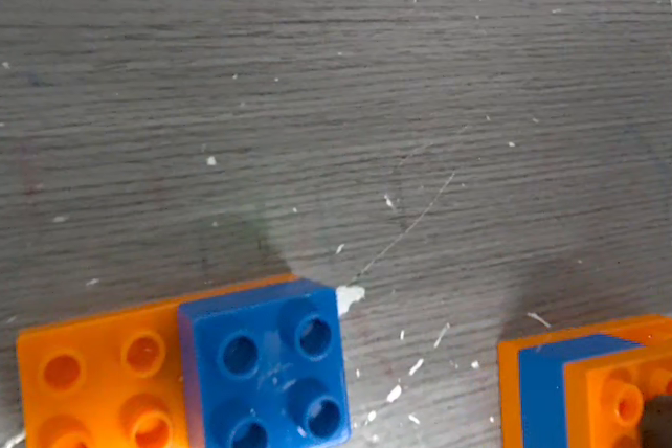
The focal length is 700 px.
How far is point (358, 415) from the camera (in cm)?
18.5
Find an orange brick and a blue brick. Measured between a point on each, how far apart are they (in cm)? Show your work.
Orange brick: pixel (99, 368), depth ≈ 14.8 cm
Blue brick: pixel (261, 338), depth ≈ 14.3 cm
Difference across the image ≈ 3.6 cm
Depth difference = 14.8 − 14.3 = 0.5 cm
Distance = √(difference across the image² + depth difference²) = √(3.6² + 0.5²) = 3.6 cm
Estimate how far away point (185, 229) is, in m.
0.169
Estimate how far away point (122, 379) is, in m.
0.150
